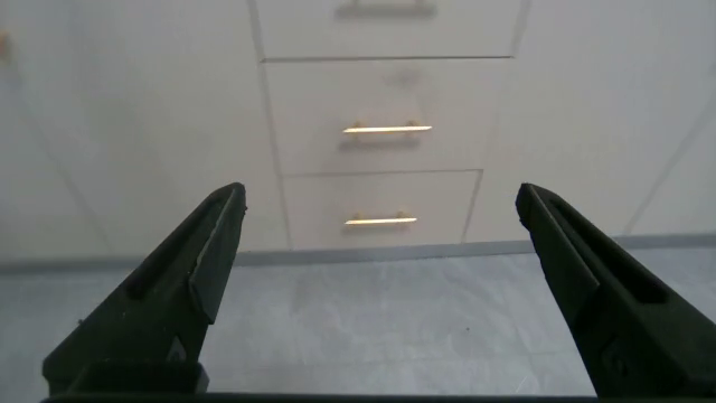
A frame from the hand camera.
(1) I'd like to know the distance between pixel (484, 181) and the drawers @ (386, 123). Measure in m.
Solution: approx 0.232 meters
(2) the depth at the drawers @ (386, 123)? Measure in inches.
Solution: Its depth is about 23.5 inches.
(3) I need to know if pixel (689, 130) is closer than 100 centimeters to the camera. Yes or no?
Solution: yes
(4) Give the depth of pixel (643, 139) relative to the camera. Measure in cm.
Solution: Roughly 65.7 centimeters from the viewpoint.
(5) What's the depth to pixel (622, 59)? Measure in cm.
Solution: 55.8 centimeters or so.
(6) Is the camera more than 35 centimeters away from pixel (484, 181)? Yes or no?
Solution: yes
